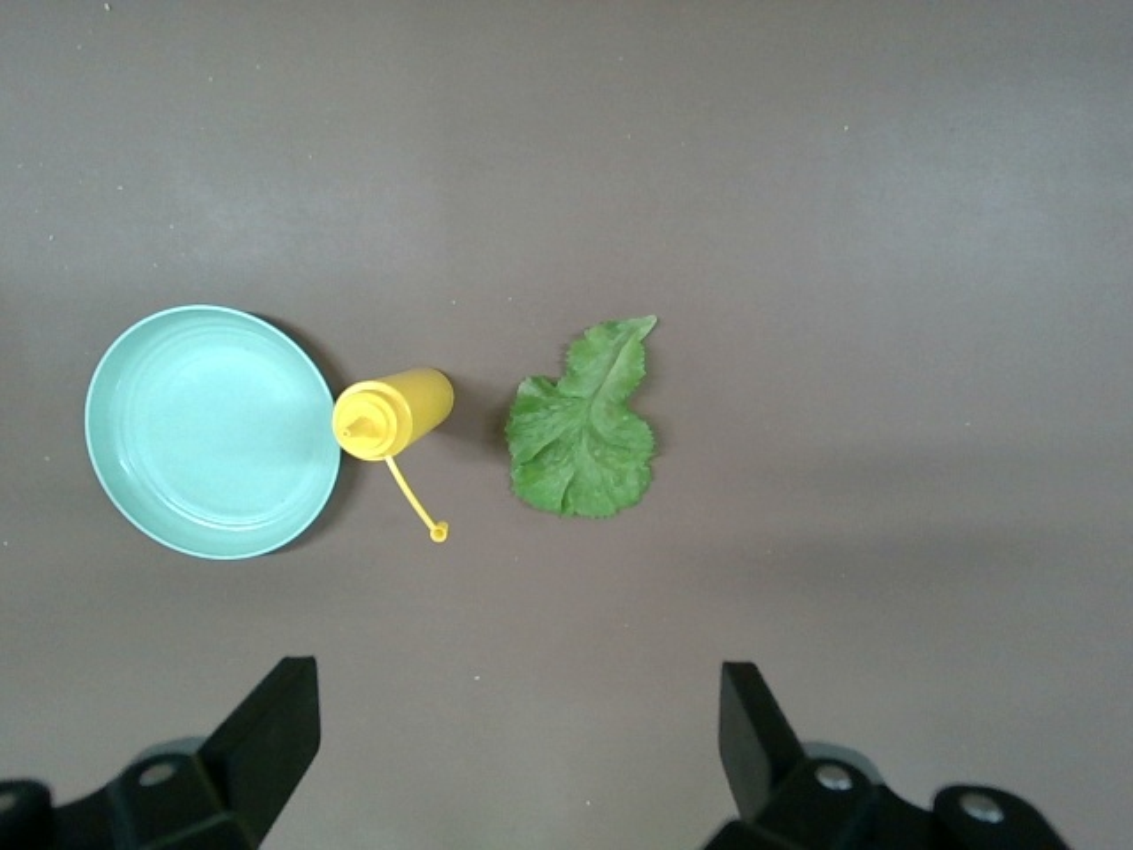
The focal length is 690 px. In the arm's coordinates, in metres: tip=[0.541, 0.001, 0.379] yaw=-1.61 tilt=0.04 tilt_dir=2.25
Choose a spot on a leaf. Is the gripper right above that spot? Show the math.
Leaf: at (583, 427)
Spot straight below the gripper: (566, 436)
Offset right in the image ≈ 0.014 m
Offset up in the image ≈ 0.007 m
Image right, in the arm's axes = (cos(yaw), sin(yaw)) = (cos(-1.61), sin(-1.61)) = (-0.039, -0.999)
Image up, in the arm's axes = (-sin(yaw), cos(yaw)) = (0.999, -0.039)
Move = offset right × image right + offset up × image up = 0.014 × (-0.039, -0.999) + 0.007 × (0.999, -0.039) = (0.006, -0.014) m
Target = tip + move = (0.541, 0.001) + (0.006, -0.014) = (0.547, -0.013) m
Distance to move = √(0.006² + (-0.014)²) = 0.015 m
Lined up (within 0.02 m)? 0.015 < 0.02, so yes
